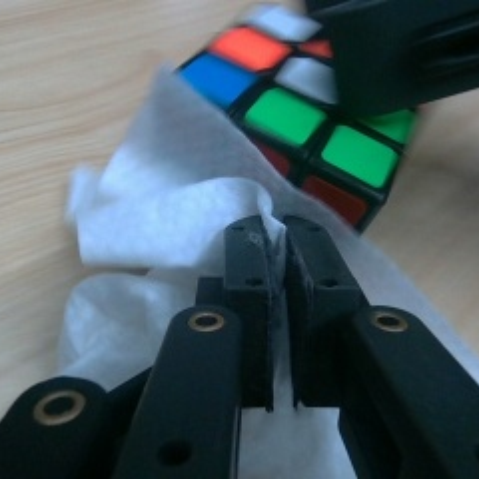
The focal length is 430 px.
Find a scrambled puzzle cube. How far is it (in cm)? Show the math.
Pixel: (262, 74)
Opposite edges: (226, 31), (390, 183)
Span in pixels = sqrt((390 - 226)^2 + (183 - 31)^2) = 224 px
Real span ≈ 5.7 cm
Depth = focal length * real span / span in pixels = 430 * 5.7 / 224 = 10.9 cm
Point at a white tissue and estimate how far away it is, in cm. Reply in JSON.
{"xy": [188, 178], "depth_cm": 10.5}
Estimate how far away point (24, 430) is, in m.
0.05
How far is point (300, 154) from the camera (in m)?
0.10
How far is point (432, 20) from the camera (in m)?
0.09
